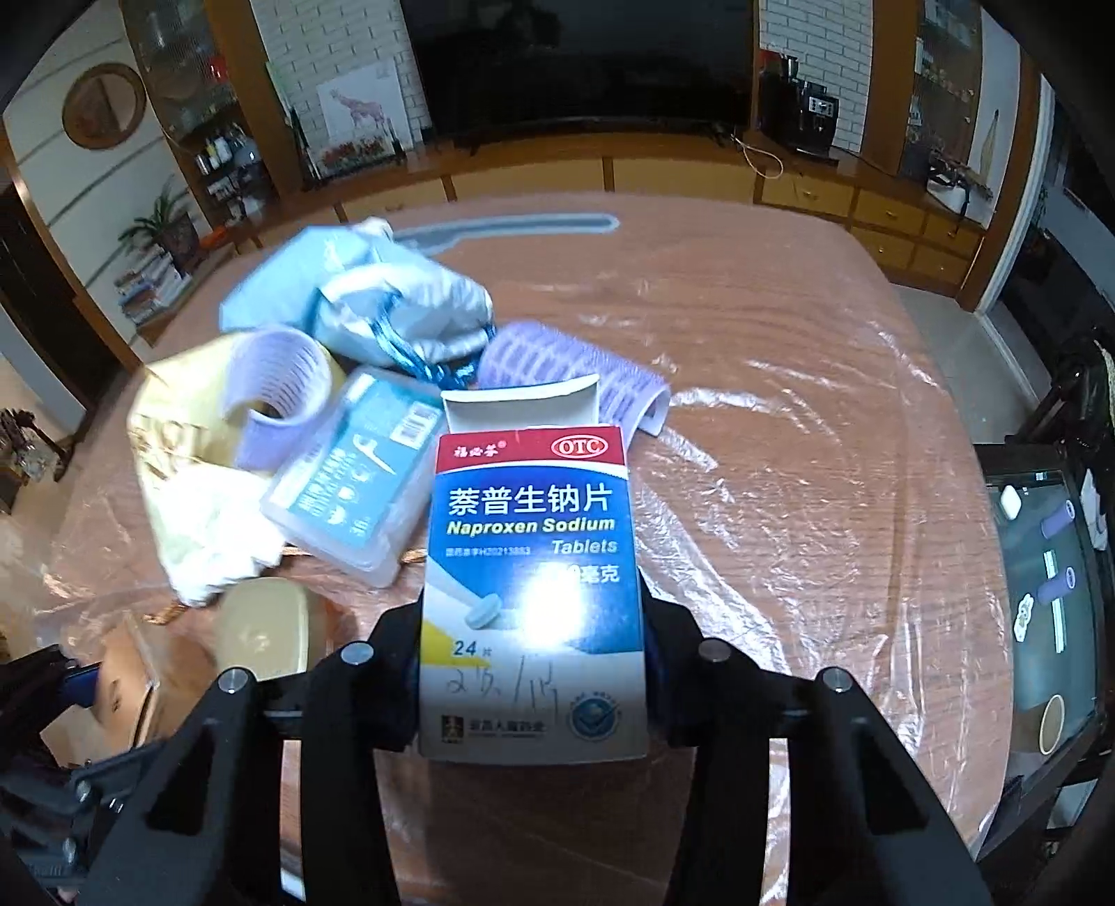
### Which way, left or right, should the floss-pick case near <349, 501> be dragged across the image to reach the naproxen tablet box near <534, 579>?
right

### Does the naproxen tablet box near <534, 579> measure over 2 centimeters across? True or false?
True

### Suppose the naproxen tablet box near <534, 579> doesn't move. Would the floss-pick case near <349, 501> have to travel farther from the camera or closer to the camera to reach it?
closer

